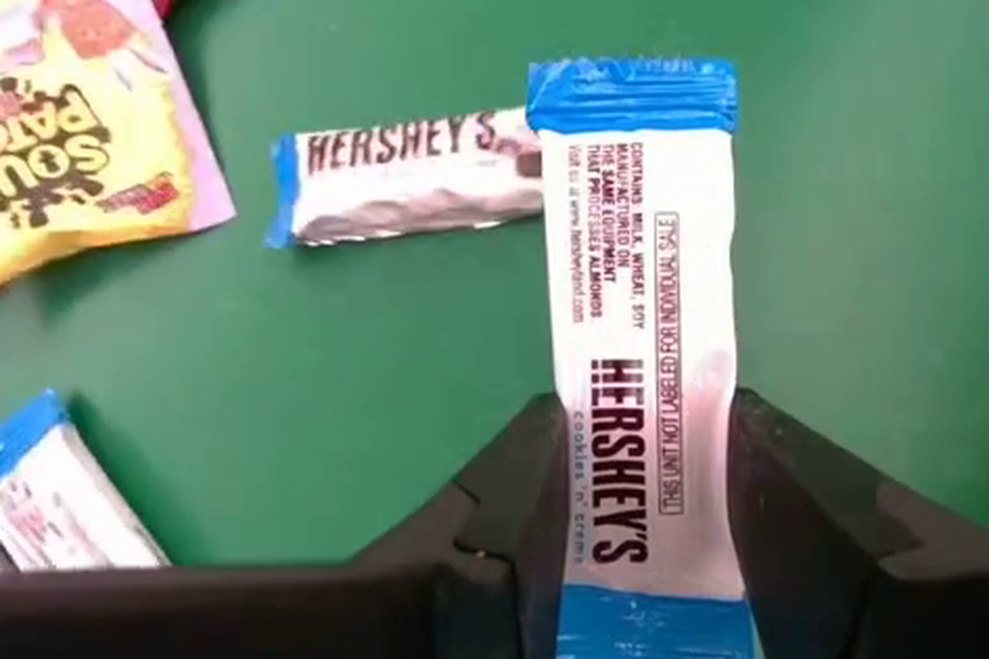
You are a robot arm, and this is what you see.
Operator: Please report the left/right offset of the yellow Sour Patch packet at (42, 122) from the gripper. Use a full sentence.
Robot: Measured sideways from the fingers, the position of the yellow Sour Patch packet at (42, 122) is 151 mm left.
Operator: Based on the hand-eye camera, up or down to aim at the yellow Sour Patch packet at (42, 122)? Use a full sentence.
Robot: Aiming the end effector at the yellow Sour Patch packet at (42, 122) requires, in the camera image, a move up.
Operator: How far off is the yellow Sour Patch packet at (42, 122) from whoever took this picture? Use a full sentence.
Robot: By my estimate, the yellow Sour Patch packet at (42, 122) is 177 mm from the camera.
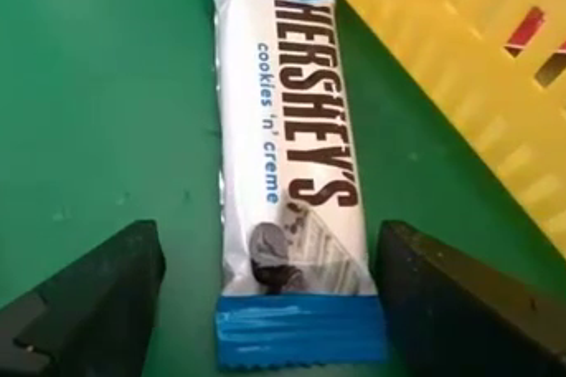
Operator: Please report the left/right offset of the yellow bin at (485, 45) from the gripper. Use a full sentence.
Robot: Measured sideways from the fingers, the position of the yellow bin at (485, 45) is 40 mm right.
Operator: Based on the hand-eye camera, up or down to aim at the yellow bin at (485, 45)? Use a full sentence.
Robot: Aiming the end effector at the yellow bin at (485, 45) requires, in the camera image, a move up.
Operator: How far off is the yellow bin at (485, 45) from whoever took this picture? Use a full sentence.
Robot: By my estimate, the yellow bin at (485, 45) is 101 mm from the camera.
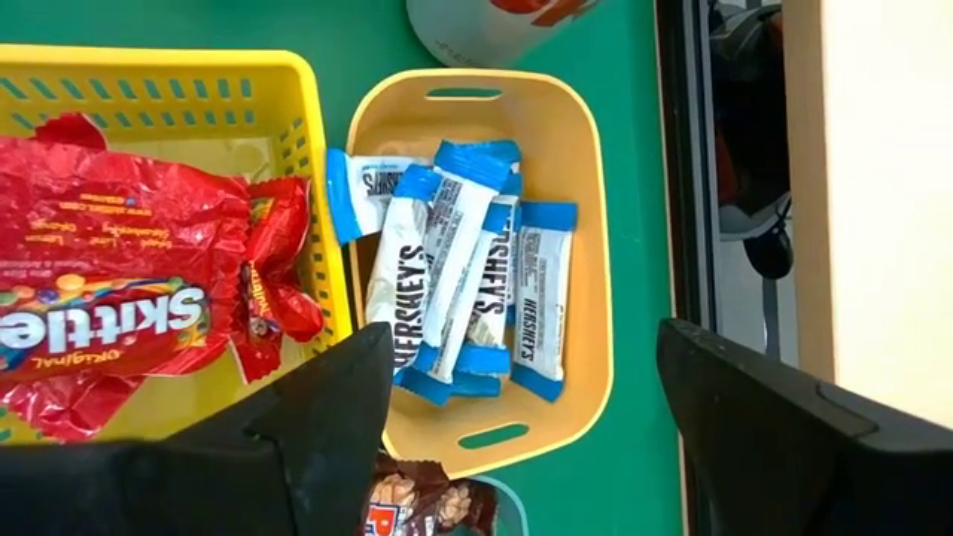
Operator: Please report the left/right offset of the tan tub at (585, 224) from the gripper. Use a full sentence.
Robot: Measured sideways from the fingers, the position of the tan tub at (585, 224) is 38 mm right.
Operator: Based on the hand-eye camera, up or down to aim at the yellow basket at (179, 90)? Use a full sentence.
Robot: Aiming the end effector at the yellow basket at (179, 90) requires, in the camera image, a move up.
Operator: How far off is the tan tub at (585, 224) from whoever took this picture? Use a full sentence.
Robot: By my estimate, the tan tub at (585, 224) is 216 mm from the camera.
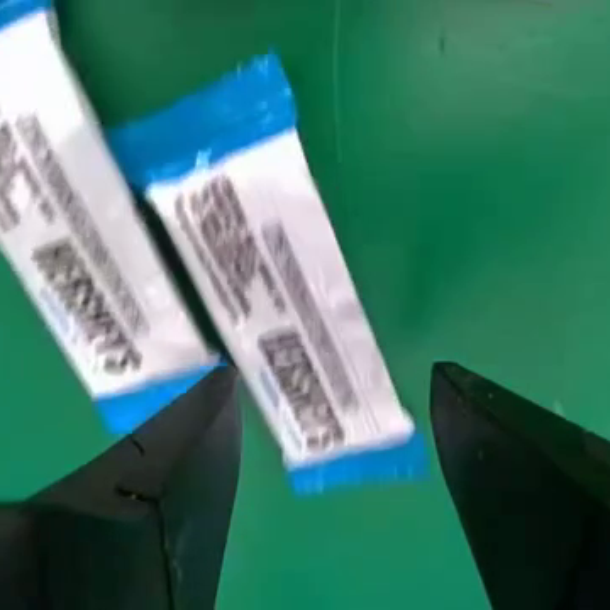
Operator: Please report the left/right offset of the blue-and-white bar at (266, 346) from the gripper. Use a full sentence.
Robot: Measured sideways from the fingers, the position of the blue-and-white bar at (266, 346) is 13 mm left.
Operator: How far off is the blue-and-white bar at (266, 346) from whoever took this picture? Use a full sentence.
Robot: By my estimate, the blue-and-white bar at (266, 346) is 115 mm from the camera.
